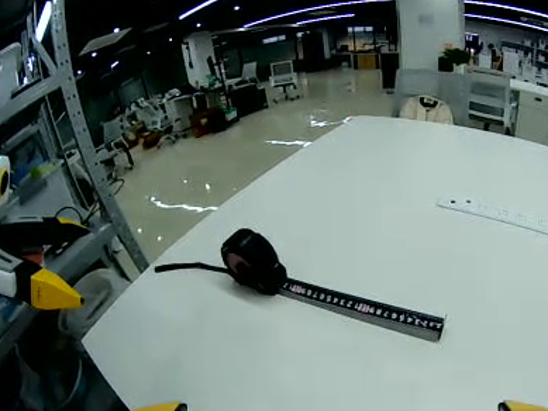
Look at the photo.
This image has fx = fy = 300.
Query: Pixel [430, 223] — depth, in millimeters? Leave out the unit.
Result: 471
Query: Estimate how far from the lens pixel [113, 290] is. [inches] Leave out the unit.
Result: 48.5
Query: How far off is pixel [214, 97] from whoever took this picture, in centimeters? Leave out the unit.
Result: 469.1
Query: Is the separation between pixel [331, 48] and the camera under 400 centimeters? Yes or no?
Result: No
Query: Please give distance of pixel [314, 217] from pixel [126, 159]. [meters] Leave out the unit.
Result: 4.766
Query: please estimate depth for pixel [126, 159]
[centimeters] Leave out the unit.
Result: 449.3
